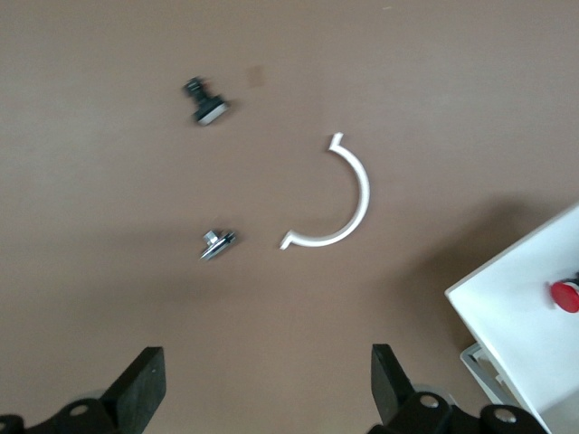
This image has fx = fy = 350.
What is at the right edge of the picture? It is a white bin or tray, partly out of view.
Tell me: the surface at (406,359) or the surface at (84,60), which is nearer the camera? surface at (84,60)
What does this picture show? A robot gripper's two black fingers are above a plain brownish surface with a curved white piece, two small fittings, and a white bin holding a red and black item at the right.
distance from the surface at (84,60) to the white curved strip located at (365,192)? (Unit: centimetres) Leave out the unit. 45.8
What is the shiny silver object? It is a small metal piece shaped like a T, possibly a fitting.
